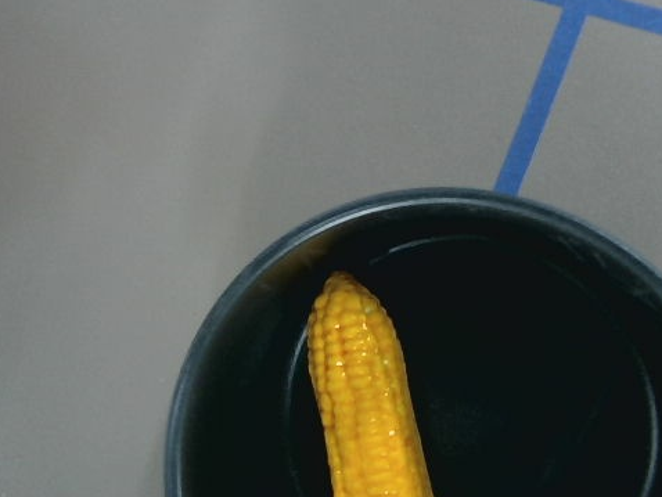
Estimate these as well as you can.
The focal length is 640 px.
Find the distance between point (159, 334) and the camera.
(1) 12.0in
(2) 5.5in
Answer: (1)
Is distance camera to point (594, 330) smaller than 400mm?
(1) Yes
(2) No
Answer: (1)
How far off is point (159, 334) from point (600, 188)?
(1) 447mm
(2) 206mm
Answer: (2)
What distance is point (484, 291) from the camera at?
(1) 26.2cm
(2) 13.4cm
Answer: (1)
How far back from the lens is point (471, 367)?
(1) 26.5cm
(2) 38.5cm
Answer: (1)
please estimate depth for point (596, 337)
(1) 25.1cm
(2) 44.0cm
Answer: (1)
